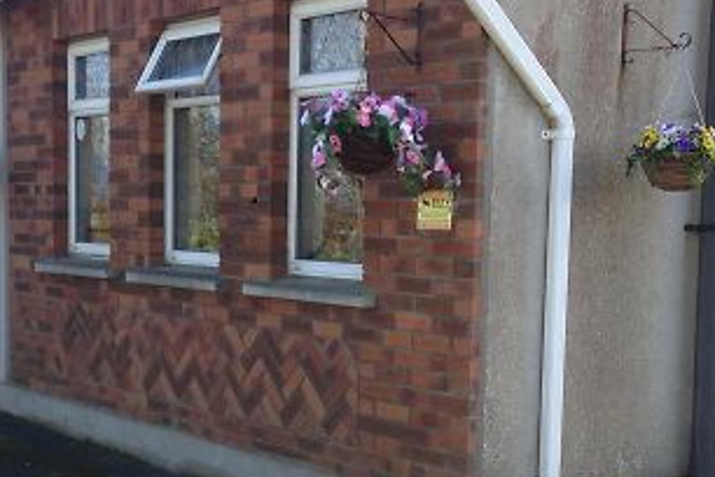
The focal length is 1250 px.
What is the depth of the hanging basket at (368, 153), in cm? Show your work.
Edge pixels: (336, 153), (394, 153)
Physical size ≈ 26.7 cm
Size in pixels = 394 - 336 = 58 px
Distance from the camera = focal length · physical size / size in pixels = 1250 · 26.7 / 58 = 575.4 cm
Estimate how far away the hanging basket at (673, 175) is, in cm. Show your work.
Edge pixels: (643, 173), (705, 173)
Physical size ≈ 28.9 cm
Size in pixels = 705 - 643 = 62 px
Distance from the camera = focal length · physical size / size in pixels = 1250 · 28.9 / 62 = 582.7 cm
